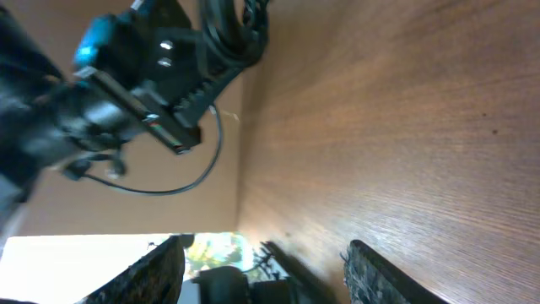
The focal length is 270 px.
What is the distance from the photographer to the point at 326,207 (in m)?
0.400

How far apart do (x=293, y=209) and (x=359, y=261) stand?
1.422 ft

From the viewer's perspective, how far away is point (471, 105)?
0.205 metres

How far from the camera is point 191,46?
0.195 metres

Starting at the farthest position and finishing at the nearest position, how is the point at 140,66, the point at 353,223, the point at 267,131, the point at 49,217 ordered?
the point at 49,217, the point at 267,131, the point at 353,223, the point at 140,66

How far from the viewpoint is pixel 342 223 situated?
0.359m

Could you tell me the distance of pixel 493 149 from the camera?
18.9 centimetres

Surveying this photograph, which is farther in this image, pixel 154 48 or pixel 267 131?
pixel 267 131

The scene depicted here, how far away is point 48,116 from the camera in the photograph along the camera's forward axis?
0.648ft

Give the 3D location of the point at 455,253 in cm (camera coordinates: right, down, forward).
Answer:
(14.7, 8.0, 21.2)

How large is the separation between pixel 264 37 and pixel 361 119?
179mm

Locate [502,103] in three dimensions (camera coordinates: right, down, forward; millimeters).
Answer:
(160, -33, 185)

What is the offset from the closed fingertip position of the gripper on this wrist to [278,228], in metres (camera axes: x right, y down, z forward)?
(0.022, 0.129, 0.488)

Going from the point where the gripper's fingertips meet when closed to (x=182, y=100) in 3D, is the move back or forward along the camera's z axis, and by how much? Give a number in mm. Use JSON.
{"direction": "forward", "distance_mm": 102}

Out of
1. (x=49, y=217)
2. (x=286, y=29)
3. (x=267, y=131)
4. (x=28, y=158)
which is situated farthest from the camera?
(x=49, y=217)

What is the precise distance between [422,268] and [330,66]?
0.283m

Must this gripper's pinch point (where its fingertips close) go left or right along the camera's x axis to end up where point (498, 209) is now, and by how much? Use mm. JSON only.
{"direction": "right", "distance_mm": 158}

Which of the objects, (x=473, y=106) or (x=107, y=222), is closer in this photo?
(x=473, y=106)

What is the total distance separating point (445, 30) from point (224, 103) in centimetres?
78.8

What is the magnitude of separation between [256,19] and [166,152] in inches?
30.98

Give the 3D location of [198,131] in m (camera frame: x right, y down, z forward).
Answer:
(-0.057, -0.016, 0.225)

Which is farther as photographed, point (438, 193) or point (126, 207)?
point (126, 207)

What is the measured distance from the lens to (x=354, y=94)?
343mm

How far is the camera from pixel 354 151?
1.117 feet

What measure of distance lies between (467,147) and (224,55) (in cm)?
19.3

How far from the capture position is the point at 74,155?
21.3 cm

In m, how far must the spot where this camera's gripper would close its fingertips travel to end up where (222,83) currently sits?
0.137
